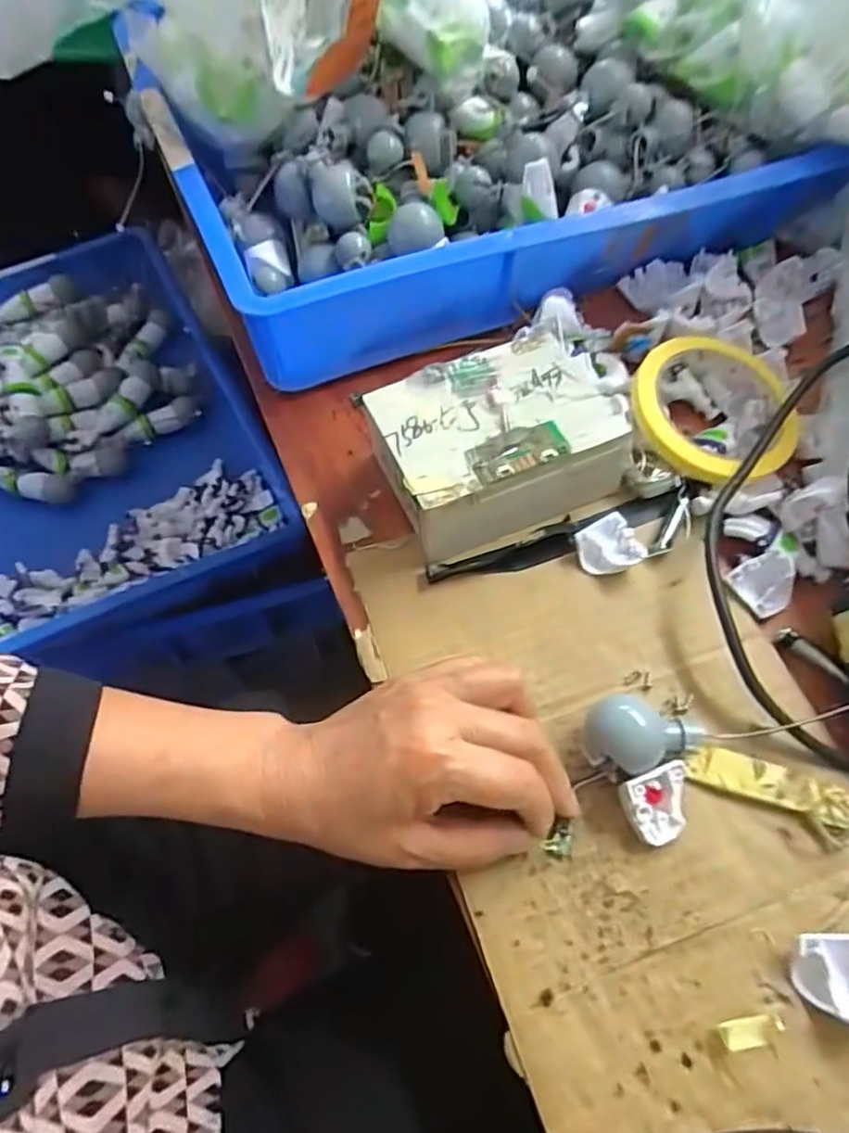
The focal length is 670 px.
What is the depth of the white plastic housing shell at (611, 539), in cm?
36.5
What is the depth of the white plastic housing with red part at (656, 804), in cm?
30.2
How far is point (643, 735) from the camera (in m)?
0.296
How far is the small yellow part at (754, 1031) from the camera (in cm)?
26.4
